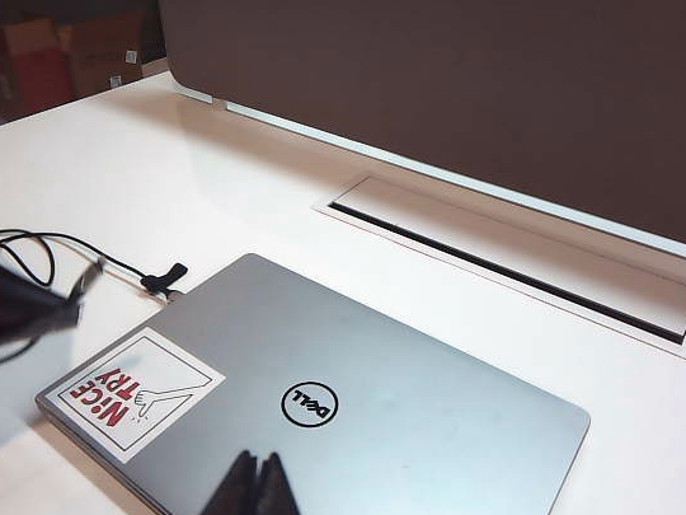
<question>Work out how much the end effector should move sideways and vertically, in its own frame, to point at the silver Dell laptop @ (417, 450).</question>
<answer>3 in right and 9 in down</answer>
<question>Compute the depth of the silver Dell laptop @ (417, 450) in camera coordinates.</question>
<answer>15 in</answer>
